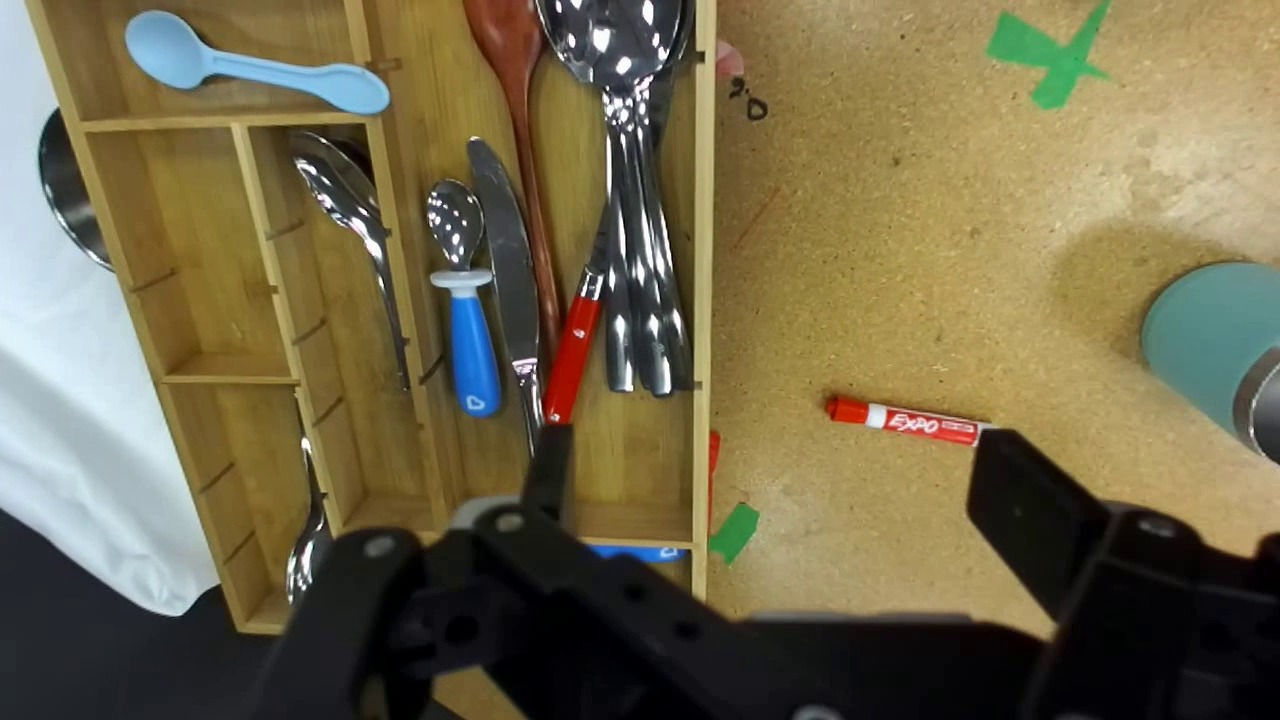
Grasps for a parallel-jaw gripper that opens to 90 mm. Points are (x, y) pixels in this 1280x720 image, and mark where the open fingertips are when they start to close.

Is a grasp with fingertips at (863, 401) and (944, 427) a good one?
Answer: No

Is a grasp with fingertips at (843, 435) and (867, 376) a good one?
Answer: Yes

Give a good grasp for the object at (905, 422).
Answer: [[884, 434], [898, 390]]

